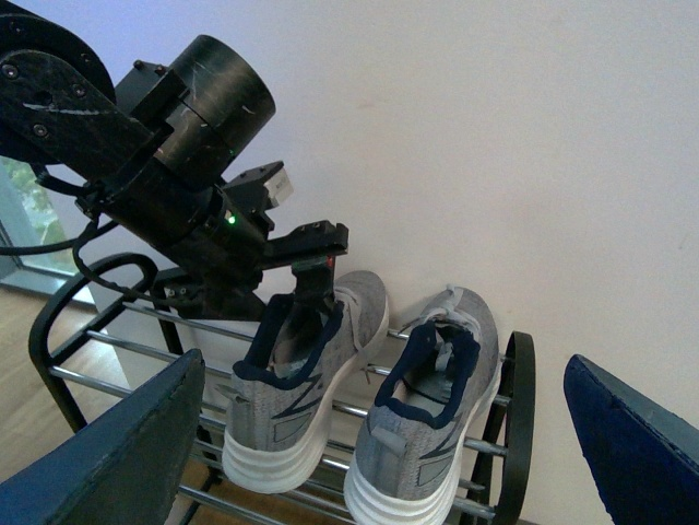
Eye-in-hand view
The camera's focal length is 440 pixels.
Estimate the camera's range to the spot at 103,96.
roughly 20.6 centimeters
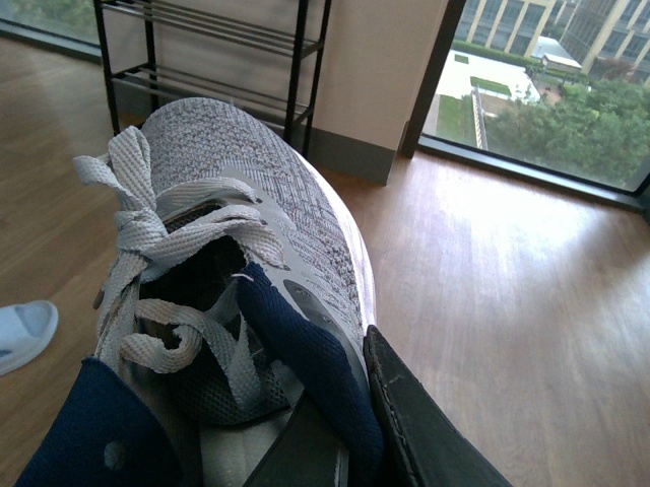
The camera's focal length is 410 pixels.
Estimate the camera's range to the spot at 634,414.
roughly 73.9 centimeters
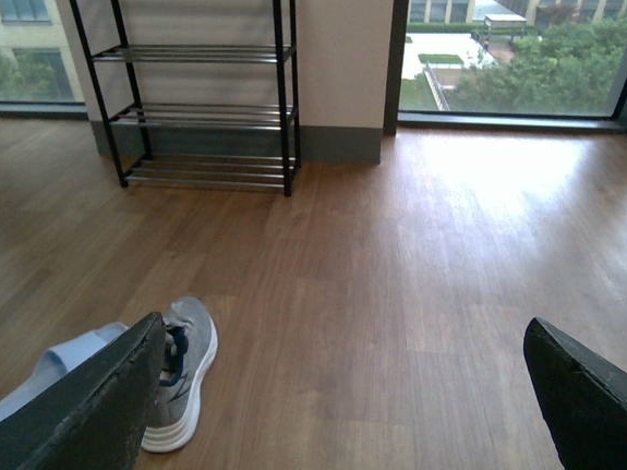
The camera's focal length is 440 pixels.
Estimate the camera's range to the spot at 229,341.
roughly 76.6 centimeters
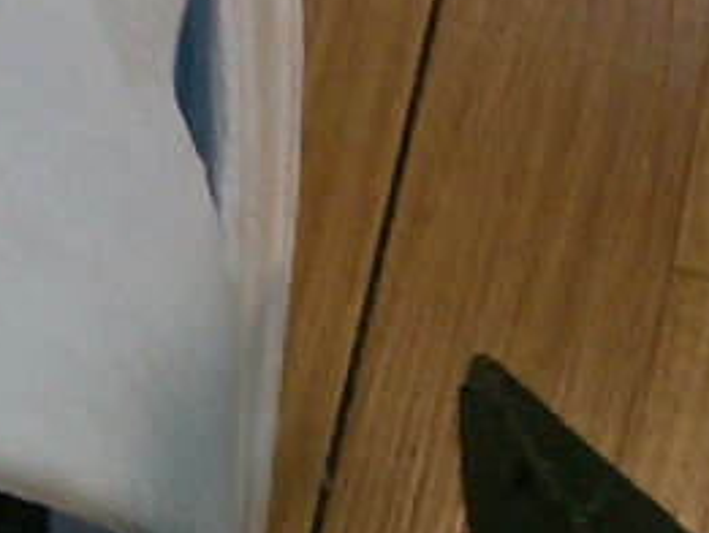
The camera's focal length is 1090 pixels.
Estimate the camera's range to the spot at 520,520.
roughly 9.0 centimeters
